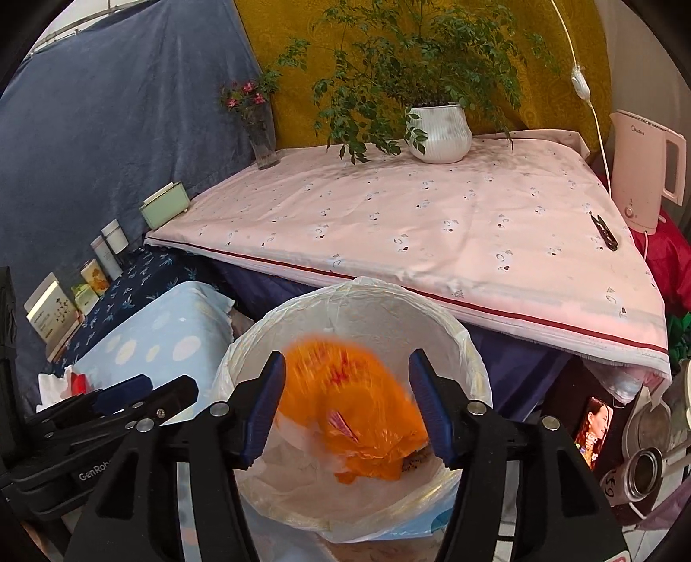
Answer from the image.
From the lined bin at (467, 346), how far is pixel (556, 369)? Write numbers in words. If something is missing from the image, reply 'None'. three hundred fifty-eight millimetres
From where this photo was taken, how far away is pixel (273, 508)? Write numbers in words. one hundred thirty-nine millimetres
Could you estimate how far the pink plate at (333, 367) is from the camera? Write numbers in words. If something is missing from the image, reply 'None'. None
Can you tell how far pixel (373, 83) is from the camera? Write numbers in words. four hundred seventy-six millimetres
